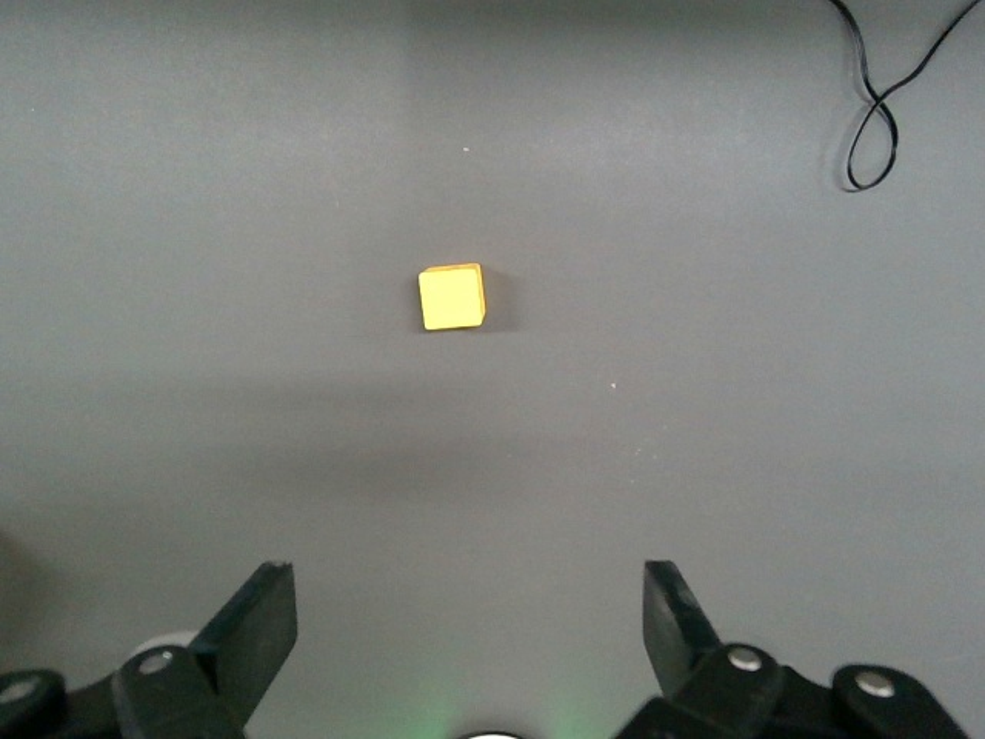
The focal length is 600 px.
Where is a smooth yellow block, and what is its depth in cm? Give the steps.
Pixel: (453, 299)
Edge pixels: (449, 265), (455, 326)
Span in pixels = √((455 - 449)² + (326 - 265)²) = 61 px
True span ≈ 5.2 cm
Depth = focal length · true span / span in pixels = 600 · 5.2 / 61 = 51.1 cm
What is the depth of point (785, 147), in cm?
51.9
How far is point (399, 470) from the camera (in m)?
0.613
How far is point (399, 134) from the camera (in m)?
0.532
